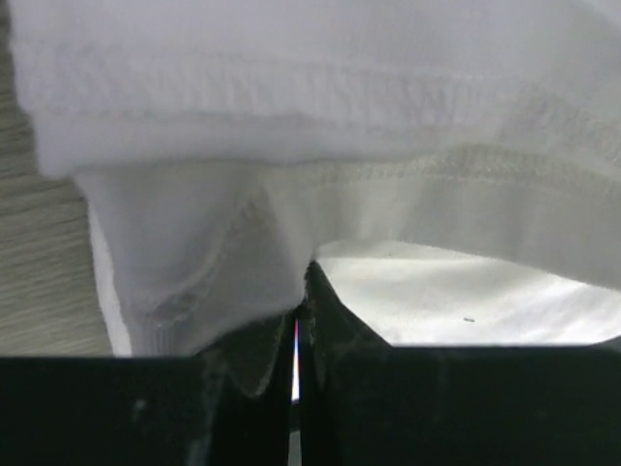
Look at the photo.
<question>In this picture, how far from the camera is the spot at pixel x=426, y=57? [inches]</question>
<answer>Looks like 3.9 inches.</answer>
<question>From this vantage point, how far off is the spot at pixel x=66, y=34? [inches]</question>
<answer>Around 3.0 inches.</answer>
<question>What depth would a depth sensor at the camera report for the spot at pixel x=244, y=74? [inches]</question>
<answer>3.4 inches or so.</answer>
<question>Give the depth of the spot at pixel x=334, y=224 relative to the camera. [inches]</question>
<answer>It's 5.4 inches away.</answer>
<question>Give the depth of the spot at pixel x=2, y=264 relative to the camera. [inches]</question>
<answer>That's 4.4 inches.</answer>
